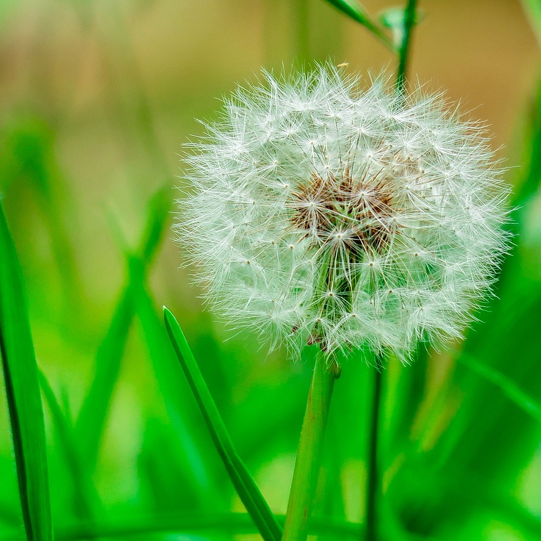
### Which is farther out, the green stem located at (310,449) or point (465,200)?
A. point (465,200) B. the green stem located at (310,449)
A

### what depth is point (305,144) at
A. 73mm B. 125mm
B

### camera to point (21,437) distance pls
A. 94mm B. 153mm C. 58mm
A

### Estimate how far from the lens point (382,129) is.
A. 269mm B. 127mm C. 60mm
B

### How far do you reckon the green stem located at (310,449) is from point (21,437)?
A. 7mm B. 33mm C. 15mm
B

